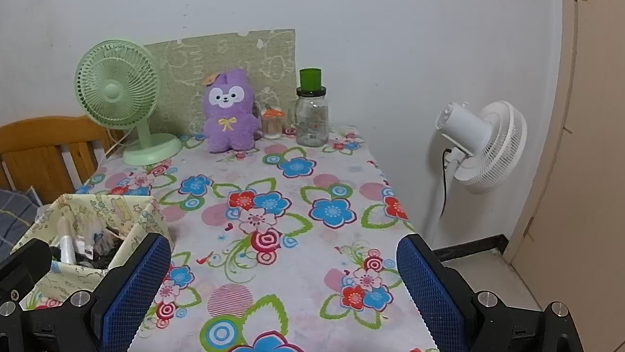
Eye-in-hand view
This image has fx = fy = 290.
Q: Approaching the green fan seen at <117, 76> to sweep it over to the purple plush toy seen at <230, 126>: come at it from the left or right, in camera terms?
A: left
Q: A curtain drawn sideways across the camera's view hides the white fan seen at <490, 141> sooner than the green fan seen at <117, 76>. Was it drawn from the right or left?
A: right
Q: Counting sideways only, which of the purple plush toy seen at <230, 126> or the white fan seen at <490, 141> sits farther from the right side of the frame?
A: the purple plush toy
